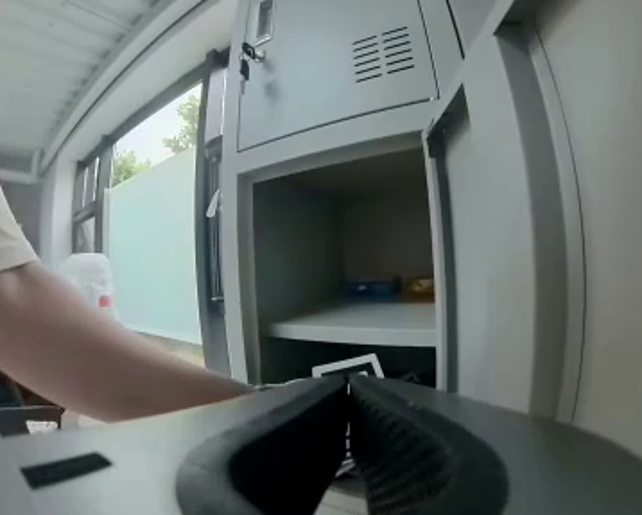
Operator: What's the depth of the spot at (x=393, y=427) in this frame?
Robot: about 7.6 centimeters
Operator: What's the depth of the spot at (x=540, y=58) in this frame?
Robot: about 8.2 centimeters
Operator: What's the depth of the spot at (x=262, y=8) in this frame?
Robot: about 33.0 centimeters
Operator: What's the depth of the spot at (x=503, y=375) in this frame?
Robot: about 11.8 centimeters
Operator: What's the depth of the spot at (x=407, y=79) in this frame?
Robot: about 23.5 centimeters
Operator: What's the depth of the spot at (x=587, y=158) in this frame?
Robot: about 7.1 centimeters
